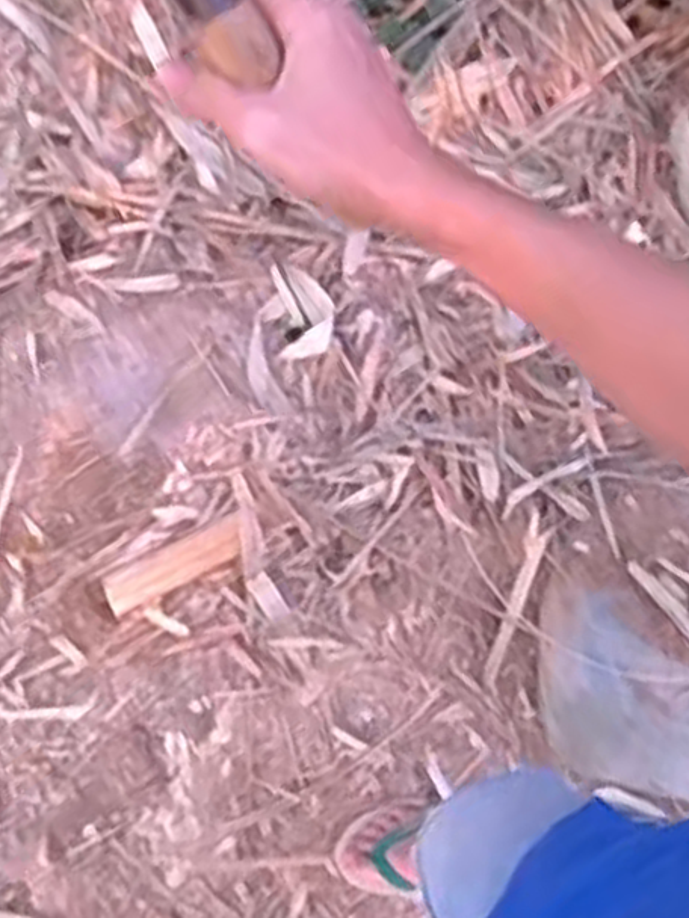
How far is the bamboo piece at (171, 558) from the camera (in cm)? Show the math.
Opposite edges: (106, 601), (240, 533)
Actual size ≈ 23.0 cm
Size in pixels = √((240 − 106)² + (601 − 533)²) = 150 px
Focal length ≈ 1100 px
Depth = focal length × actual size ÷ size in pixels = 1100 × 23.0 ÷ 150 = 168.7 cm
